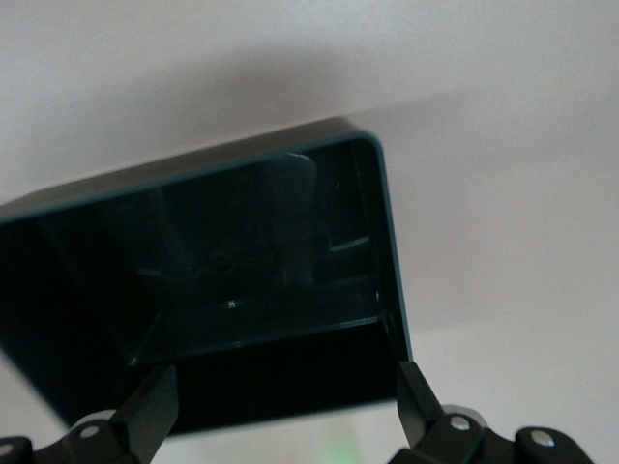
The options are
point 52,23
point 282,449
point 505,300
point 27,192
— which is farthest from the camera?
point 282,449

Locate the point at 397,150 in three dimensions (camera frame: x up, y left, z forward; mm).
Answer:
(71, -72, 317)

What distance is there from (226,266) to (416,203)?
0.612 ft

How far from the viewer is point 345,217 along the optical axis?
33.2 cm

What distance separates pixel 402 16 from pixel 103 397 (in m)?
0.395

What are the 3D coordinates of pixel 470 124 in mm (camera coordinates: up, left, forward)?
(90, -131, 308)

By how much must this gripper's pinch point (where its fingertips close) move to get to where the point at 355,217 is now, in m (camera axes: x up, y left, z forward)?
(0.074, -0.049, 0.169)

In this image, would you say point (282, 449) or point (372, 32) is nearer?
point (372, 32)

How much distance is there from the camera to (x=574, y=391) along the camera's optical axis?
457 mm

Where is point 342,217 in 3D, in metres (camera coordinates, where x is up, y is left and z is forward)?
(0.014, -0.027, 0.332)

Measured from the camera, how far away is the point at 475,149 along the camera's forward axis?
31.7cm

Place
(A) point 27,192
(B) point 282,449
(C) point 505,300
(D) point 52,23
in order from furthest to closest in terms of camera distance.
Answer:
1. (B) point 282,449
2. (C) point 505,300
3. (A) point 27,192
4. (D) point 52,23

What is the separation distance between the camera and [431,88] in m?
0.295

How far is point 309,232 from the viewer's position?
0.340 metres

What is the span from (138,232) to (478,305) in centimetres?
34.7

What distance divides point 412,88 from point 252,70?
0.126 metres

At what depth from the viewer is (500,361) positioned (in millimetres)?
433

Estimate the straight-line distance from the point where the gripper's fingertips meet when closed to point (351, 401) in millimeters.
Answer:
156

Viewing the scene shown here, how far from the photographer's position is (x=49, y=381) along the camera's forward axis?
0.277 metres

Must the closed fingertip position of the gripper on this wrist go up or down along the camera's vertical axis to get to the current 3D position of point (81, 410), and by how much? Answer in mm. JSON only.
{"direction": "down", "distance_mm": 82}

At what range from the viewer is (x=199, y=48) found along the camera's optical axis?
280 mm

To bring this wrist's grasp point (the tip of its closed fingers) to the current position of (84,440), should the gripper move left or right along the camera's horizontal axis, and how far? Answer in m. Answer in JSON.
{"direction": "left", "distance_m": 0.050}

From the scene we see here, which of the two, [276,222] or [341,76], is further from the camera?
[276,222]

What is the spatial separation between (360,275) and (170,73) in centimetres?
23.7

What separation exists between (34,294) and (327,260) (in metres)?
0.239

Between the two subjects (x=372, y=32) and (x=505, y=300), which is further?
(x=505, y=300)

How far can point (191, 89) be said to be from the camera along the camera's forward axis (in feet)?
0.962
